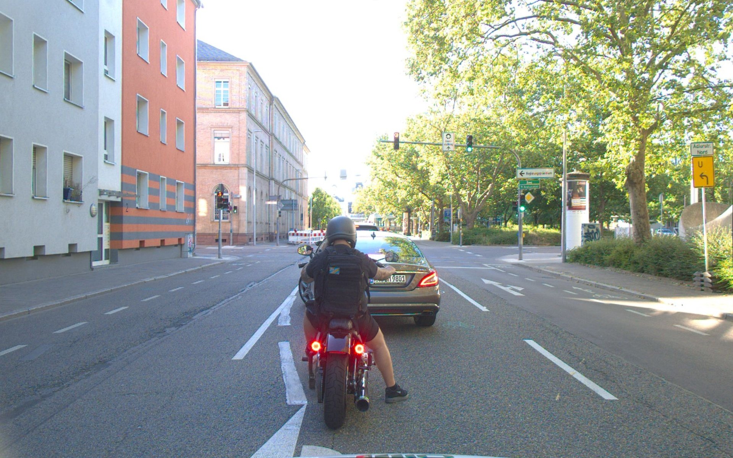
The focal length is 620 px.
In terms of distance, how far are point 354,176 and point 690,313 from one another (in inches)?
1621

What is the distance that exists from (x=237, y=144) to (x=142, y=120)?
2392 cm

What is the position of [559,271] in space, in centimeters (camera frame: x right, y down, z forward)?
(661, 156, 2187)

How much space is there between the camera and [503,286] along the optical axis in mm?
16592

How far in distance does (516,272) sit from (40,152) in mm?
15656

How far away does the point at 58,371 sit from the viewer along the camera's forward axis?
22.5ft

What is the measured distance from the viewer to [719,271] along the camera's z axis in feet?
48.6

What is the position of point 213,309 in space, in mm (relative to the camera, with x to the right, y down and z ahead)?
(-3058, 1538, 11841)

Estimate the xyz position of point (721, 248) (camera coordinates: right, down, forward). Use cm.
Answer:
(872, 55, 1538)

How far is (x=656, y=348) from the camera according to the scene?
8240 mm

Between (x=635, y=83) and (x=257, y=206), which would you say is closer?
(x=635, y=83)

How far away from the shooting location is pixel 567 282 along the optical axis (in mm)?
18566

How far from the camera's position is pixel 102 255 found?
21.1 m

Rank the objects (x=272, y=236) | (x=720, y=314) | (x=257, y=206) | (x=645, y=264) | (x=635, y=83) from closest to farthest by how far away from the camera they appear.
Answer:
(x=720, y=314)
(x=635, y=83)
(x=645, y=264)
(x=257, y=206)
(x=272, y=236)

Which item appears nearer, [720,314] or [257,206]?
[720,314]

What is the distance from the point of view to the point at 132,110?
22.7 meters

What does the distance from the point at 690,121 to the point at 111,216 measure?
22.7 metres

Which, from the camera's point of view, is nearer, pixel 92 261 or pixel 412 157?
pixel 92 261

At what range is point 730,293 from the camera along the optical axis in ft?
46.7

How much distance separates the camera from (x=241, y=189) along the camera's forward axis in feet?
158

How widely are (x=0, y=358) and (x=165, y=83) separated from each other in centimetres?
2061

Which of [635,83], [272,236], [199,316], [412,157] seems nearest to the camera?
[199,316]

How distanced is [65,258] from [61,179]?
7.29 feet
